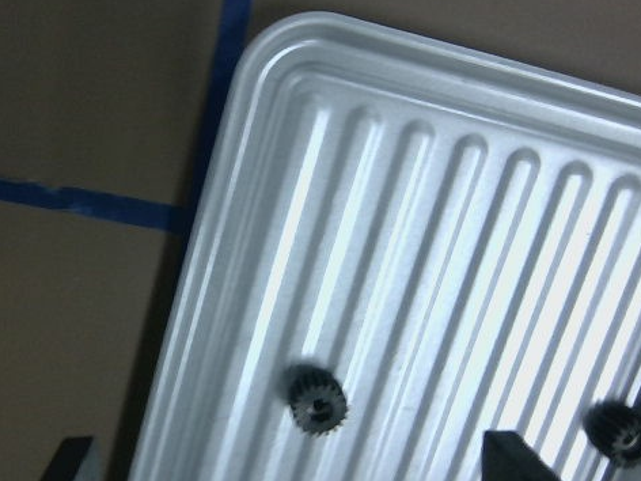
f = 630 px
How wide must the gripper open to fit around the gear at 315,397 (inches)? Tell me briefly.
Somewhere near 0.8 in.

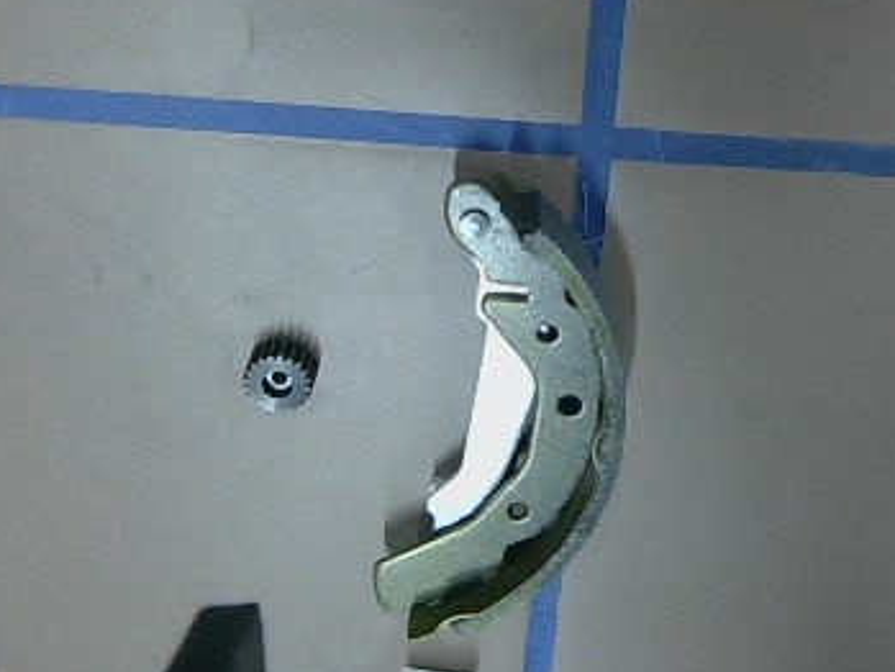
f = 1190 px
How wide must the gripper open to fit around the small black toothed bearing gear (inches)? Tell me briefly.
Somewhere near 0.9 in.

